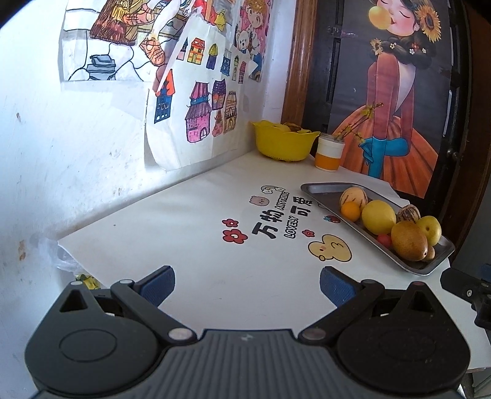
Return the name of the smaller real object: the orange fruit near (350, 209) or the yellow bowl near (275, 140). orange fruit
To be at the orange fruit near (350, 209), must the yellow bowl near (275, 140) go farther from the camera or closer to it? closer
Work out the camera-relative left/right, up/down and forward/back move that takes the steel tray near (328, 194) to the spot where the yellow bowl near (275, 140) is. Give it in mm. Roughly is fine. 93 to the left, 160 up and 146 forward
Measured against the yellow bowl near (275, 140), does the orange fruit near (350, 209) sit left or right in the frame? right
